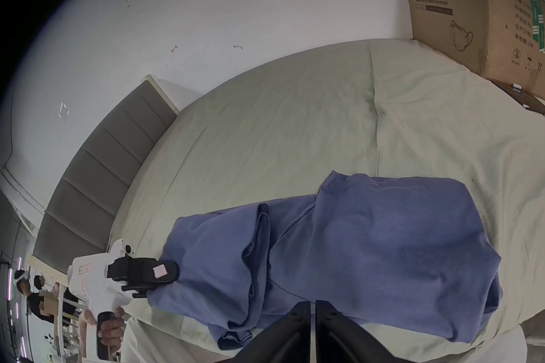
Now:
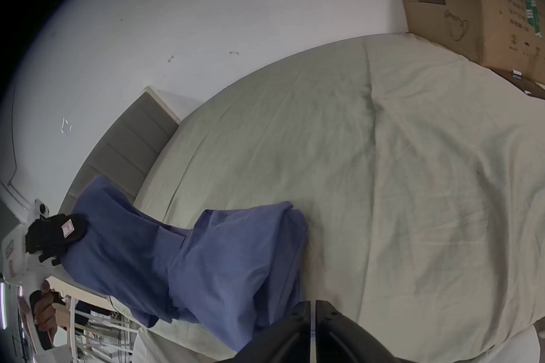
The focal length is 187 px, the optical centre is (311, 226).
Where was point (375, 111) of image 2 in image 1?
[377, 114]
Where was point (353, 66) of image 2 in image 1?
[357, 68]
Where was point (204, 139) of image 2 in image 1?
[204, 131]
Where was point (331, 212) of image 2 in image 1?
hidden
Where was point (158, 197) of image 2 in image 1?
[153, 186]
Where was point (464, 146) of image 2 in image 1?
[461, 154]
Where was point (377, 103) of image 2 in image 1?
[379, 107]
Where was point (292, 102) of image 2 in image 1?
[295, 100]
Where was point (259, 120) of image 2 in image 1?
[261, 116]
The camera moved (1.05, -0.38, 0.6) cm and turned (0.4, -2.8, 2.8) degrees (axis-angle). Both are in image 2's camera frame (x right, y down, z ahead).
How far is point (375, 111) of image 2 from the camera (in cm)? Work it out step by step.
Same point in image 1: (377, 114)
Lens distortion: too large to triangulate
Depth: about 26.2 cm
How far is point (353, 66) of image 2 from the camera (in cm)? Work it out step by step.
Same point in image 1: (357, 68)
Lens distortion: too large to triangulate
Depth: about 38.8 cm
